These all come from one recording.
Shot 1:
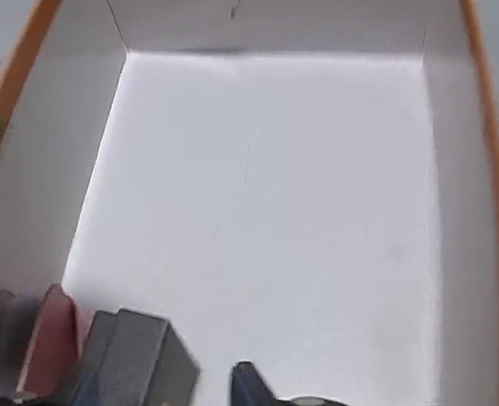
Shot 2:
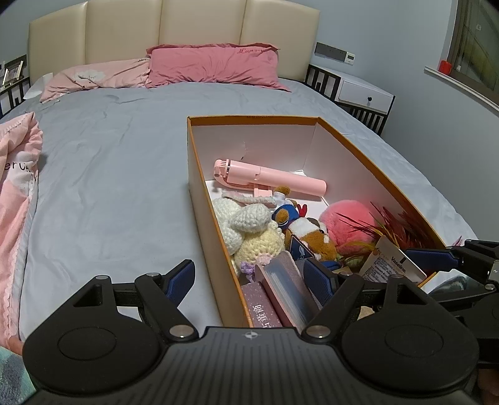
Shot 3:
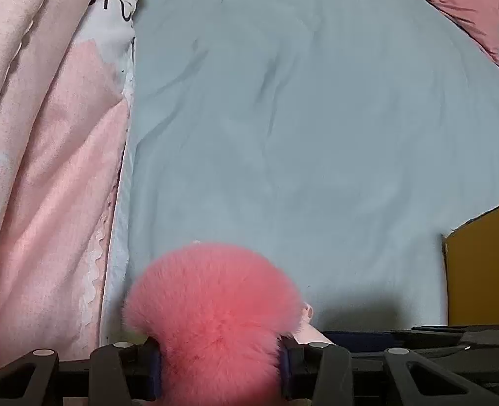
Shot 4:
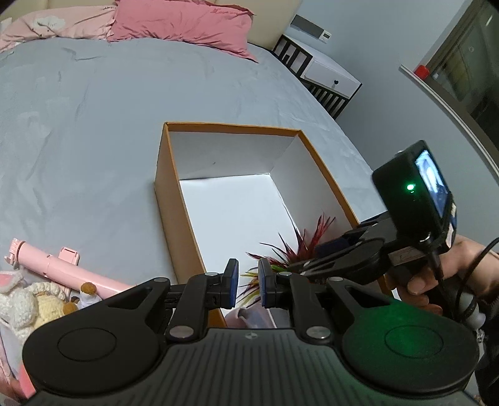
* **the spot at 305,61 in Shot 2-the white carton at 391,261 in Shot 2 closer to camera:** the white carton at 391,261 in Shot 2
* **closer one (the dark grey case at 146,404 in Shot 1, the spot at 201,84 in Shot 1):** the dark grey case at 146,404 in Shot 1
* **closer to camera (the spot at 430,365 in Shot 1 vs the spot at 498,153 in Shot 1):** the spot at 498,153 in Shot 1
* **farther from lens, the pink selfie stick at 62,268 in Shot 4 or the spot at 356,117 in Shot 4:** the spot at 356,117 in Shot 4
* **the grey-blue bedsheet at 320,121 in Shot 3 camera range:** 32.7 centimeters
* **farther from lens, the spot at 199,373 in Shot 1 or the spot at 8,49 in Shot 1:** the spot at 8,49 in Shot 1
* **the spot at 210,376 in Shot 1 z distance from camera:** 28.0 centimeters
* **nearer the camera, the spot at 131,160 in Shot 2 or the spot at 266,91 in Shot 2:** the spot at 131,160 in Shot 2
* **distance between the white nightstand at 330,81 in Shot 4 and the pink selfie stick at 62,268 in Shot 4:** 144.2 centimeters
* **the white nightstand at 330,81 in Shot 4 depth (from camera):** 117.0 centimeters
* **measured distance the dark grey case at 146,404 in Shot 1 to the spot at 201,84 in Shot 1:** 23.2 centimeters
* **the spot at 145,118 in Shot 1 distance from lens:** 36.4 centimeters
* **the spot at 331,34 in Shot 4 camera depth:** 124.9 centimeters
